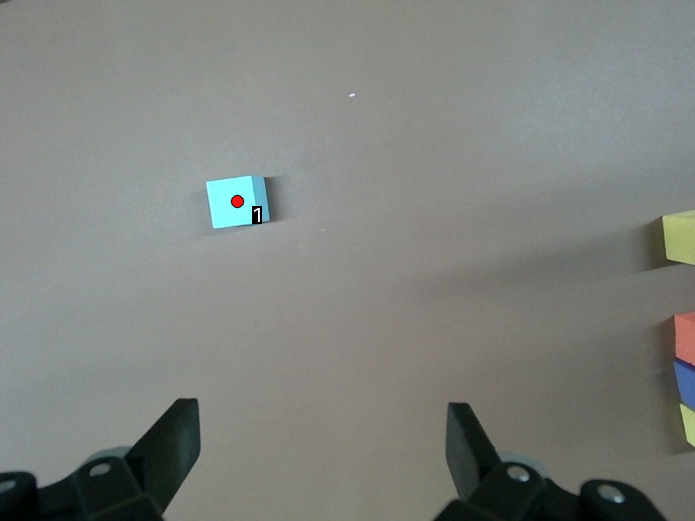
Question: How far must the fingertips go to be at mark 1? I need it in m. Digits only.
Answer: 0.40

